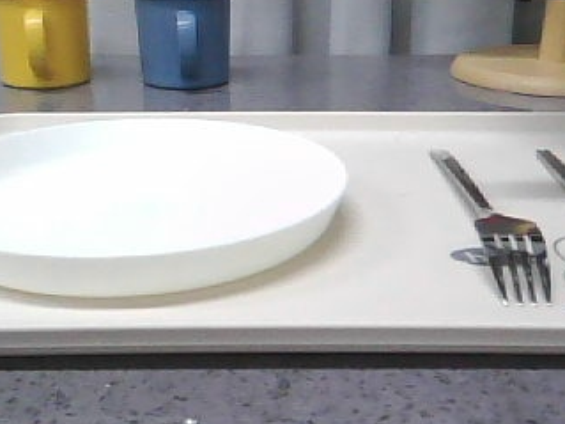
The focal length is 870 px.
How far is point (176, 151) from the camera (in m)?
0.455
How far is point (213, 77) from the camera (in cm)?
63.9
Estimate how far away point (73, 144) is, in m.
0.443
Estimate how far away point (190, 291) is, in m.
0.306
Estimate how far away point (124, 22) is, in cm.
76.1
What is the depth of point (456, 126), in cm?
50.1
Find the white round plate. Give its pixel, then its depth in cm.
(13, 194), 41.3 cm
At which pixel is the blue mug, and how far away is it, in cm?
(185, 29), 60.0 cm
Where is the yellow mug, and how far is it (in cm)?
(41, 29), 60.6 cm
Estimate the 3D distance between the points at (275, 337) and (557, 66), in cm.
48.7
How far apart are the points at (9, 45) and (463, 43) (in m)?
0.385
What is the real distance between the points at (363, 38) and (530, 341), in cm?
55.3
